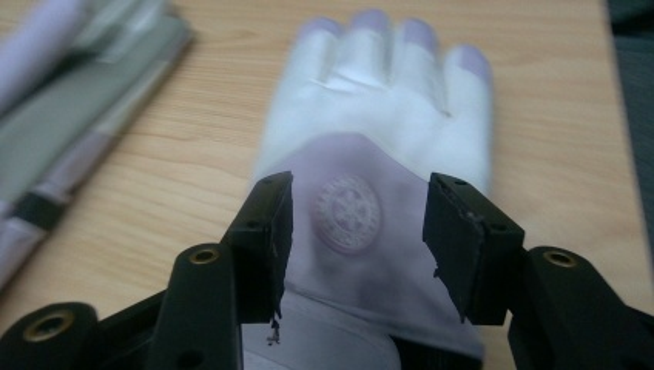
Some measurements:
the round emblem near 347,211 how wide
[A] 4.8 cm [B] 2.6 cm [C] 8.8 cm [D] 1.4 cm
B

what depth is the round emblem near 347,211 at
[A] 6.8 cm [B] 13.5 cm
B

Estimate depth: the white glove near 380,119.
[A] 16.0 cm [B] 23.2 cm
A

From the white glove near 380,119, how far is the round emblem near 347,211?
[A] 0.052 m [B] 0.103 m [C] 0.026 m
A

